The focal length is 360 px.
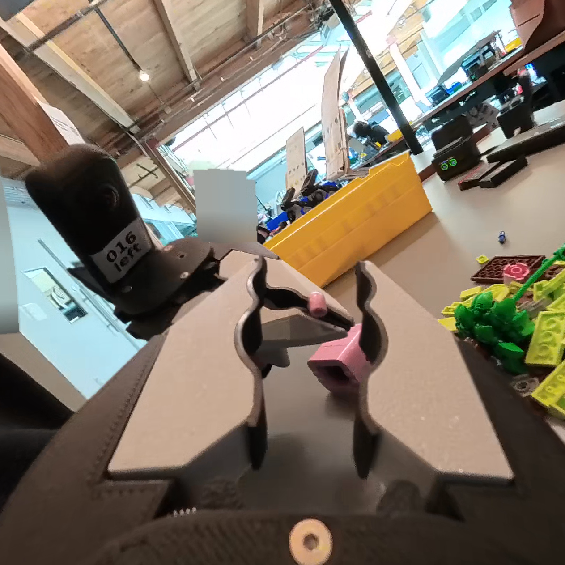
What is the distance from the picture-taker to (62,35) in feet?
12.562

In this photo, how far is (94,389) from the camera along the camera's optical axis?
3.959 meters

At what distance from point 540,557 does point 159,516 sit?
57mm

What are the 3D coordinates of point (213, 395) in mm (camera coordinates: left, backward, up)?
(14, -77, -24)

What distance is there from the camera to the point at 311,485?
0.710ft

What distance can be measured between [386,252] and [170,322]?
15.66 inches

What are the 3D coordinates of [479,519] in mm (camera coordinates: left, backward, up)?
(-31, -52, -37)

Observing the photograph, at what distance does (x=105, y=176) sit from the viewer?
0.210 metres

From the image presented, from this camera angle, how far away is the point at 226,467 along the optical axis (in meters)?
0.069

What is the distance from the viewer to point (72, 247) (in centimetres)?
21.8

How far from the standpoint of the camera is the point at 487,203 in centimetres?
44.3

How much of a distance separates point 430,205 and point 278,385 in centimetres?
38.5

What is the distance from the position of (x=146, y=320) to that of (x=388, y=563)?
0.205m

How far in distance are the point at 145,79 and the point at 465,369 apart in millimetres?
6065

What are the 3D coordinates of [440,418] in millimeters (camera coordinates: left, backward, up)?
(-32, -69, -27)

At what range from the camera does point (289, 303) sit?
205 millimetres

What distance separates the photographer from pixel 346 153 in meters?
1.354
